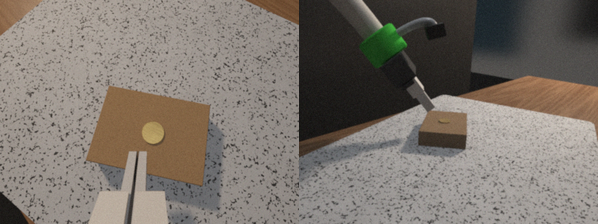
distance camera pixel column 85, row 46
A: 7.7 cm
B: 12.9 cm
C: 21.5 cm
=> C: 21.5 cm
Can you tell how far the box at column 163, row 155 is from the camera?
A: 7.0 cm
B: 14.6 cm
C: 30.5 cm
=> B: 14.6 cm
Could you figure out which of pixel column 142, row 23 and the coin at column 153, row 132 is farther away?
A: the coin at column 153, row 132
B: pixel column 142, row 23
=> B: pixel column 142, row 23
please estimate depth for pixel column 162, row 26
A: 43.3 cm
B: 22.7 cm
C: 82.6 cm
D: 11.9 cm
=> B: 22.7 cm
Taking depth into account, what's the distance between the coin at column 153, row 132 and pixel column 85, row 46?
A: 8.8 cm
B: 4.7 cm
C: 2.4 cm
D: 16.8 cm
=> D: 16.8 cm
